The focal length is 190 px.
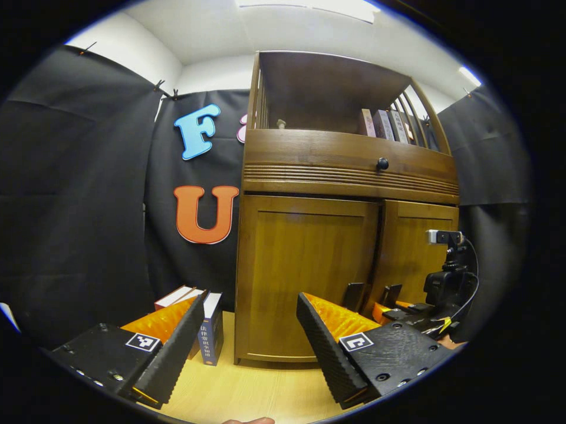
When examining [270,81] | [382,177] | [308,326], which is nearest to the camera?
[308,326]

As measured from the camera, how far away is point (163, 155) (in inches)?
28.45

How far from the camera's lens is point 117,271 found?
19.84 inches

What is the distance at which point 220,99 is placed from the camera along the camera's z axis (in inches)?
32.32

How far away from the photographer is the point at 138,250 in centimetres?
61.6

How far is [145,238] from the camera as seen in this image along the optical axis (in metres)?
0.71

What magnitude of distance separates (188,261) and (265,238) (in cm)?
63.7

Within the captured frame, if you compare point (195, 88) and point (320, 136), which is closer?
point (320, 136)

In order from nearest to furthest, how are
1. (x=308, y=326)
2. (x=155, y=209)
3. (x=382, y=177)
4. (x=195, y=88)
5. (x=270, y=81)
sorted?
(x=308, y=326) < (x=382, y=177) < (x=270, y=81) < (x=155, y=209) < (x=195, y=88)

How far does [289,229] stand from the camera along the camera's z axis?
13.07 inches

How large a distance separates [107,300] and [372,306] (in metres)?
0.92

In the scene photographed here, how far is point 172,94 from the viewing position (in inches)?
31.08

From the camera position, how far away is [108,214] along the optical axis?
480 mm

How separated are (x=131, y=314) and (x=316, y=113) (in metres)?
1.33

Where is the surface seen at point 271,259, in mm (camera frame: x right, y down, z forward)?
(-19, 98, 333)

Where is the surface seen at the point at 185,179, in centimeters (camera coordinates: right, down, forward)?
(-44.0, -17.3, 76.4)

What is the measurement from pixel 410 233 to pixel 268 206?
11.58 inches

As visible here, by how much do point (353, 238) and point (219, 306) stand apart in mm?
392

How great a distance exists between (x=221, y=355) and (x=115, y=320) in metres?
0.54

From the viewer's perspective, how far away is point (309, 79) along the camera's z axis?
20.81 inches

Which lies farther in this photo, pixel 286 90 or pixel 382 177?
pixel 286 90

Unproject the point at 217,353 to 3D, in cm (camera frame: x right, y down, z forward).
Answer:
(-16.6, 46.1, 36.6)
